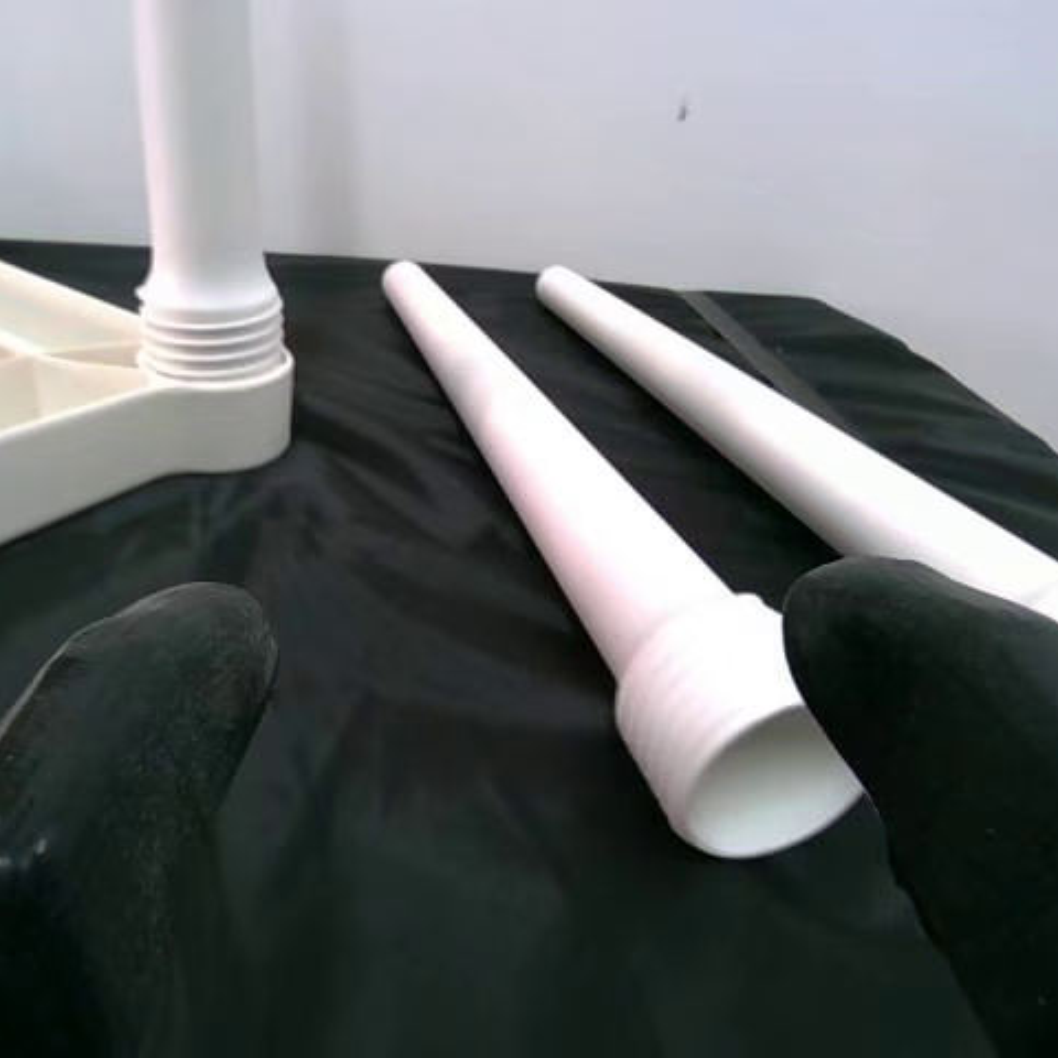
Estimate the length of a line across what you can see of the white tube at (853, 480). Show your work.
Real size ≈ 3.0 cm
Endpoints: (823, 536), (870, 451)
Size in the image = √((870 − 823)² + (536 − 451)²) = 97 px
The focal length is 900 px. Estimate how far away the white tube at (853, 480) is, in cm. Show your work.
Depth = focal length × real size / size in the image = 900 × 3.0 / 97 = 27.8 cm
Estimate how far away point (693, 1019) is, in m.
0.157
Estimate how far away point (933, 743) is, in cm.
7.5
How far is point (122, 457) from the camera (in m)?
0.294
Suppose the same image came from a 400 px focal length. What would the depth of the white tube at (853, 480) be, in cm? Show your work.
Depth = focal length × real size / size in the image = 400 × 3.0 / 97 = 12.4 cm
